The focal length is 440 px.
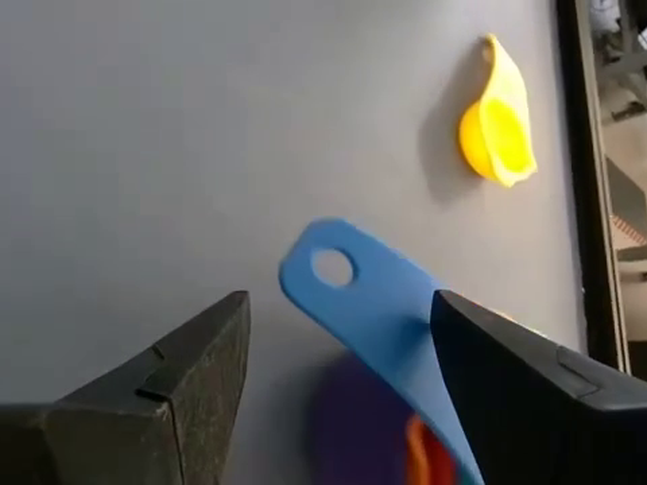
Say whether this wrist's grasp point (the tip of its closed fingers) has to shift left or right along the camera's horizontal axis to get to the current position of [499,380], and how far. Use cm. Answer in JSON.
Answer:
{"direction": "right", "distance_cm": 2.5}

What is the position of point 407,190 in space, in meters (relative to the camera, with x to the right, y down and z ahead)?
(0.044, -0.027, 0.233)

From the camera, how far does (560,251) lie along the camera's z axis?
0.334 m

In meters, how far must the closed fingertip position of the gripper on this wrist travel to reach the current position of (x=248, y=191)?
0.080

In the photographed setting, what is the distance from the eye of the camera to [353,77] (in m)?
0.223

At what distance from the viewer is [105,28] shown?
146mm

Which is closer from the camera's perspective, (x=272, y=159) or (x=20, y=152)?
(x=20, y=152)

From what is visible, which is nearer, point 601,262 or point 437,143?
point 437,143

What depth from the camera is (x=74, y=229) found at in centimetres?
12.9

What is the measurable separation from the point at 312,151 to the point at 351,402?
0.354 ft

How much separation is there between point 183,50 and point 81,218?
0.076 m

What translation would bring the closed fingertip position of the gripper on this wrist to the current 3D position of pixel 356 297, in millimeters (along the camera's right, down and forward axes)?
(1, -5, 1)

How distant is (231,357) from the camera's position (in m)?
0.085

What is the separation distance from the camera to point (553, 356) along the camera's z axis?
74 mm

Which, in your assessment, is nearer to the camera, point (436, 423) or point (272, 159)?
point (436, 423)

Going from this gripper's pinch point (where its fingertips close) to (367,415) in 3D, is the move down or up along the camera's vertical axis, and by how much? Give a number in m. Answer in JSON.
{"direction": "down", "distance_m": 0.054}

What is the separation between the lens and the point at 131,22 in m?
0.153

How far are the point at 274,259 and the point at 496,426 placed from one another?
0.107 m

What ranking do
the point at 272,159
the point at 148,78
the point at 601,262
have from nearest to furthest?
the point at 148,78
the point at 272,159
the point at 601,262

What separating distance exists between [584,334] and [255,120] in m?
0.294

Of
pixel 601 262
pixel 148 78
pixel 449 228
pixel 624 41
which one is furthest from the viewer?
pixel 624 41

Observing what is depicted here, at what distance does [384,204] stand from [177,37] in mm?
117

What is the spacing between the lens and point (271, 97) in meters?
0.186

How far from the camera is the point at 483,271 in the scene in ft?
0.863

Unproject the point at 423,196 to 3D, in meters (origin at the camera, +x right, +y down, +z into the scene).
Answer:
(0.054, -0.025, 0.240)

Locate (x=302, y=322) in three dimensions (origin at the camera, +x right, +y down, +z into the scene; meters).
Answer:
(-0.008, 0.032, 0.175)

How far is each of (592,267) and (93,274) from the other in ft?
1.157
